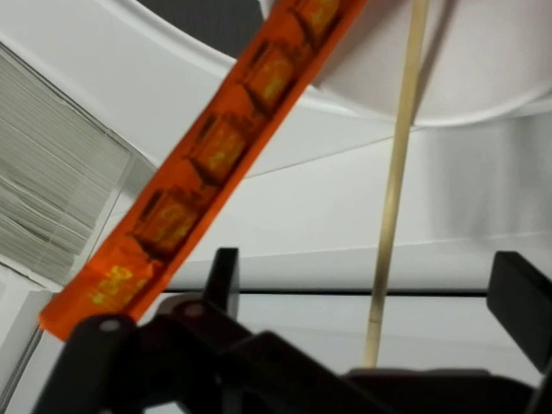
What is the distance between the camera and the orange-red stick near (218, 149) in centimetres? Answer in JSON.
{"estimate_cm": 13.7}
depth from camera for the spot at (281, 95)
In centimetres, please. Answer in JSON.
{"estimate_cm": 14.7}
Given the pale stick near (393, 200) and the spot at (247, 21), return the one farther from the camera. Answer in JSON.
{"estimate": "spot at (247, 21)"}
the depth at the spot at (456, 32) in centimetres? Answer in JSON.
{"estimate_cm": 15.2}
Which of the spot at (142, 334) and the spot at (363, 337) is at the front, depth-wise? Answer in JSON.
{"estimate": "spot at (142, 334)"}
